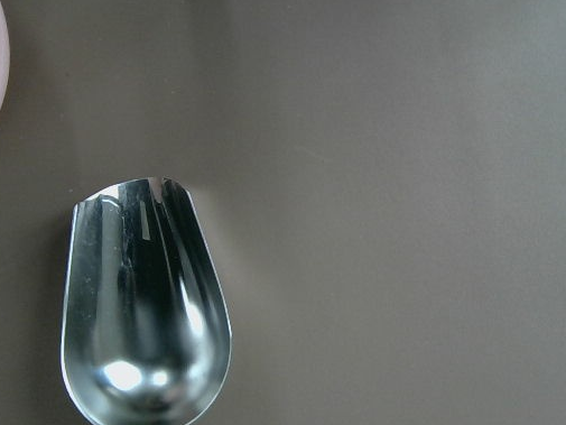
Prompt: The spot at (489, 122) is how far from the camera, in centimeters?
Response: 31.6 centimeters.

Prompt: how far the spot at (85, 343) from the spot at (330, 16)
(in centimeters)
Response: 24.6 centimeters.

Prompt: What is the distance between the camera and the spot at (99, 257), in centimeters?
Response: 31.8 centimeters.

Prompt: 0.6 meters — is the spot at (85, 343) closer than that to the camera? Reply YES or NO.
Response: YES.

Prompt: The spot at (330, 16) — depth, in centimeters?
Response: 32.0 centimeters.

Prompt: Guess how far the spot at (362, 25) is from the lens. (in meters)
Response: 0.318 meters.

